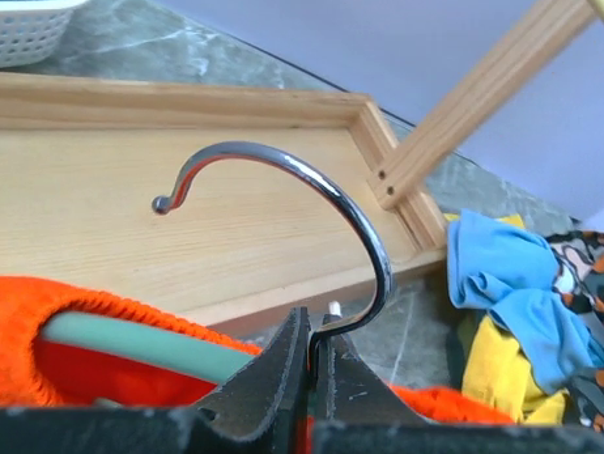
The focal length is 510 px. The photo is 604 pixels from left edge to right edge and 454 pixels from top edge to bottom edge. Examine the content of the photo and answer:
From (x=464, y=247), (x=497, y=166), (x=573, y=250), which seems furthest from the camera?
(x=497, y=166)

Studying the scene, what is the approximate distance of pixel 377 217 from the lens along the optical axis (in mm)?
597

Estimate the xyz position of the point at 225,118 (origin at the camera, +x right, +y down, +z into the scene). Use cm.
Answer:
(-7.8, -11.1, 54.3)

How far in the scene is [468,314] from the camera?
53.3 centimetres

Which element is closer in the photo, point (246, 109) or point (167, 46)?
point (246, 109)

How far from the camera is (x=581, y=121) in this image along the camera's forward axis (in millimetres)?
744

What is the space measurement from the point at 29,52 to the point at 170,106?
0.119 metres

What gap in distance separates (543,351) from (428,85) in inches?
16.73

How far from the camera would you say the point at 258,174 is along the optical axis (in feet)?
1.777

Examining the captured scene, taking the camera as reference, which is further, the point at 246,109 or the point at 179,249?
the point at 246,109

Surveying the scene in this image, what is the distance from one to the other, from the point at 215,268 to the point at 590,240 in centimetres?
44.5

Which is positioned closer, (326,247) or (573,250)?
(326,247)

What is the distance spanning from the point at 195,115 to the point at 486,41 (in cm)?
40.5

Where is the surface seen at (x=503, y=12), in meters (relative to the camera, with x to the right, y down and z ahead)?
(0.255, -0.270, 0.644)

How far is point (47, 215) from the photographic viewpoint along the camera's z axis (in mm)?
408

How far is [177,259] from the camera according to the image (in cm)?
44.0

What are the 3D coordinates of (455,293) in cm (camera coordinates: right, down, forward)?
(14.7, 6.4, 47.8)

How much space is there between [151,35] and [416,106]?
1.235ft

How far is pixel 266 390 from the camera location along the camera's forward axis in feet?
0.285

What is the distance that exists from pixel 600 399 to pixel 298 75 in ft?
1.701

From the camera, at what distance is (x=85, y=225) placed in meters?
0.418

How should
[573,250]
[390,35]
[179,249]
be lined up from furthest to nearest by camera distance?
[390,35]
[573,250]
[179,249]

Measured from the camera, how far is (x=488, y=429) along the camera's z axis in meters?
0.032
